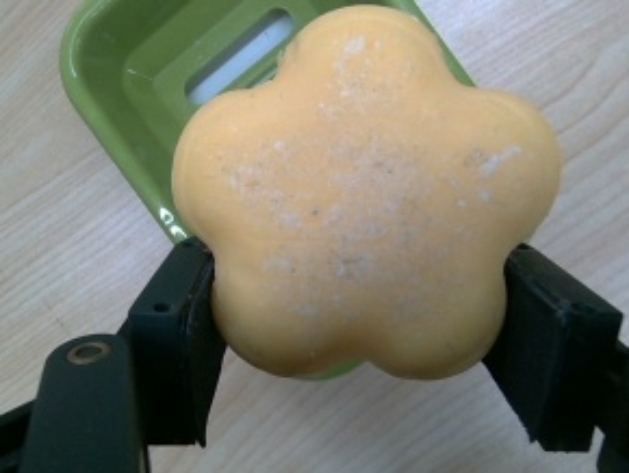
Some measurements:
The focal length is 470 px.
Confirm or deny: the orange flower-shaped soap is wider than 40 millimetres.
Yes.

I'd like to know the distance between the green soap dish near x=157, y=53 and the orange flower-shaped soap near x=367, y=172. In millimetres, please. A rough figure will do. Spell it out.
One hundred seven millimetres.

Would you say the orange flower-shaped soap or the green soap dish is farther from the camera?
The green soap dish.

